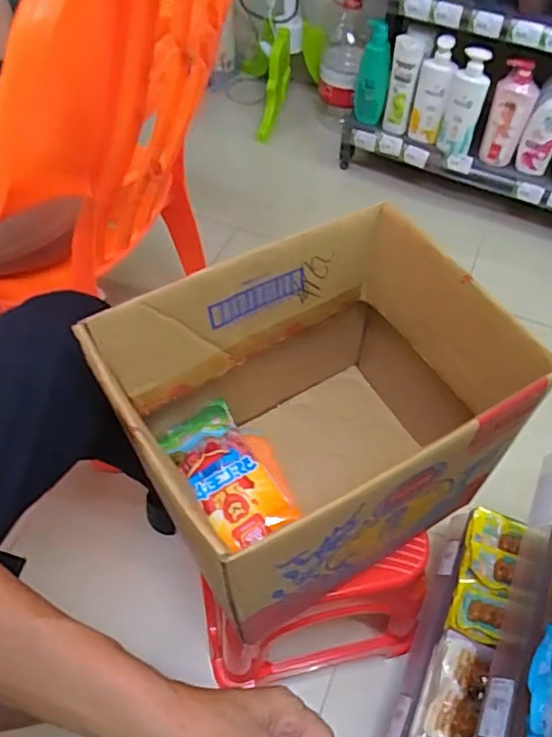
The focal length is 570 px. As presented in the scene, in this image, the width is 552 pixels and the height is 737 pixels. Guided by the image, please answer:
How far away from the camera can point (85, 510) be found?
1030 mm

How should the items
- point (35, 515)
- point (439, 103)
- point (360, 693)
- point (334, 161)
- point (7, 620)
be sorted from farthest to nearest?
point (334, 161) → point (439, 103) → point (35, 515) → point (360, 693) → point (7, 620)

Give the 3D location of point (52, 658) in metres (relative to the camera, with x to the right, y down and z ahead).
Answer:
(-0.135, 0.177, 0.350)

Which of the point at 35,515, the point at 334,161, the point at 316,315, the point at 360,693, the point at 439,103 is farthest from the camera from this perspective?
the point at 334,161

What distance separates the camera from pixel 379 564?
663 millimetres

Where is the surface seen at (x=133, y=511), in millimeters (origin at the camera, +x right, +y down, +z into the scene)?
(-254, 260, 1043)

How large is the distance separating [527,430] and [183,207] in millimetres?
919

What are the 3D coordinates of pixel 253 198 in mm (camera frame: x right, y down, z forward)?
(-53, -436, 1523)

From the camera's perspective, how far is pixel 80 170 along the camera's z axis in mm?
601

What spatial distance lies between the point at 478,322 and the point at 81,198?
0.436 m

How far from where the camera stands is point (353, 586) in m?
0.660

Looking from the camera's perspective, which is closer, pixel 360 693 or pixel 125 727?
pixel 125 727

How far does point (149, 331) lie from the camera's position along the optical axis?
539 millimetres

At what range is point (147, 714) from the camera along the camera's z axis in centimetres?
35.2

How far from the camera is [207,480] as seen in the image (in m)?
0.623

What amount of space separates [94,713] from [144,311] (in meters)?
0.315

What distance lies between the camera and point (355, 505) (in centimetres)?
42.8

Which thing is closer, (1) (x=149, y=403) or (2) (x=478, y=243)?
(1) (x=149, y=403)

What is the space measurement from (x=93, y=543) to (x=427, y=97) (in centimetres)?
123.0

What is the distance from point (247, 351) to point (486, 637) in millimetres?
501

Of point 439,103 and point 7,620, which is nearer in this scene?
point 7,620

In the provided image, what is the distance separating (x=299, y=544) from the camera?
0.429 meters

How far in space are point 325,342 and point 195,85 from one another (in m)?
0.323
